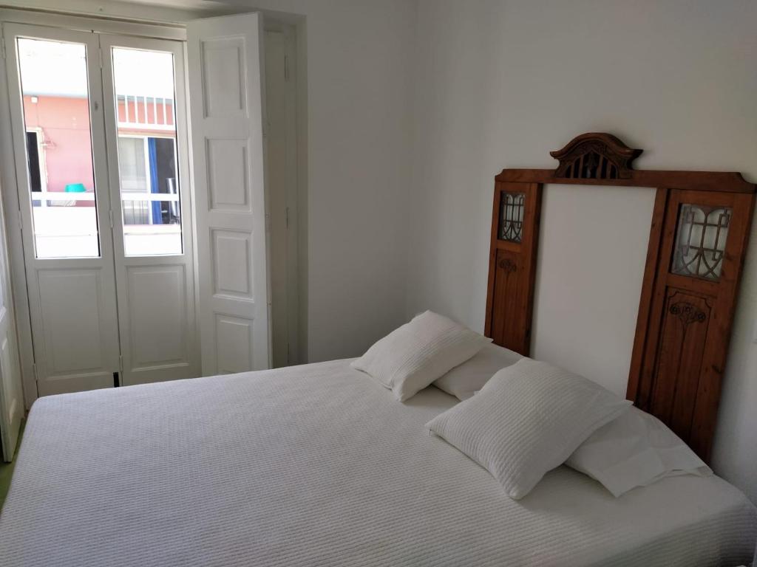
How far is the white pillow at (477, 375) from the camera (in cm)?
222.9
